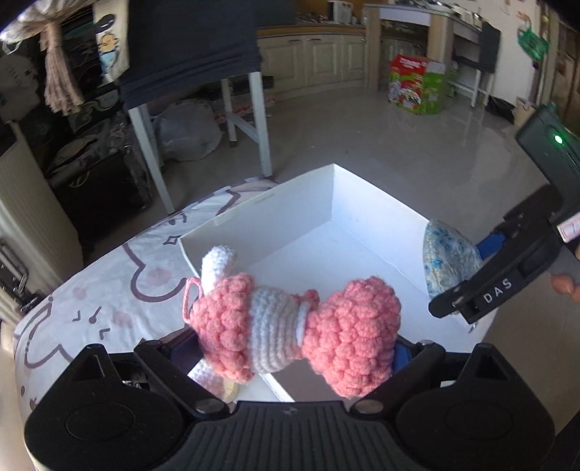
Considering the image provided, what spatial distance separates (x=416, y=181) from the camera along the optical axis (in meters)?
0.846

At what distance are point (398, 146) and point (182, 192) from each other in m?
0.895

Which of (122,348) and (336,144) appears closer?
(122,348)

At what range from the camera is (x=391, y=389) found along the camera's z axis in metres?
0.066

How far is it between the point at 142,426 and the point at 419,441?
0.062 metres

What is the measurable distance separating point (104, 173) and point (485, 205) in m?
1.263

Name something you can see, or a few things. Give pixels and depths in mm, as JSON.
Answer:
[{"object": "white open box", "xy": [290, 210], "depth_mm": 402}, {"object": "plastic bag", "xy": [185, 130], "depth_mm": 919}, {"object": "colourful carton", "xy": [416, 83], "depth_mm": 1182}]

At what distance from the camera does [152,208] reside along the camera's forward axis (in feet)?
2.680

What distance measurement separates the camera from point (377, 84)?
5.352 ft

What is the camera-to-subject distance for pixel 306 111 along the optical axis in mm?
1303

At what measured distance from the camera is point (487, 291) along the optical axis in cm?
12.6

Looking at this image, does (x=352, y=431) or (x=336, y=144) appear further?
(x=336, y=144)

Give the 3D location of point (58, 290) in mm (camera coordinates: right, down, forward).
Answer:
(-469, 52, 400)

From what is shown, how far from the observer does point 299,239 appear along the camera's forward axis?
1.481 ft

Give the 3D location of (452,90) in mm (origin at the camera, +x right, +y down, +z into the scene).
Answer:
(1412, -1516, 1668)

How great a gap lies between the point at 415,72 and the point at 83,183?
1.685 m

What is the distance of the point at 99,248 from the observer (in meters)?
0.720

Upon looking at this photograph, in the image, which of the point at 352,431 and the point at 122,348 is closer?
the point at 352,431
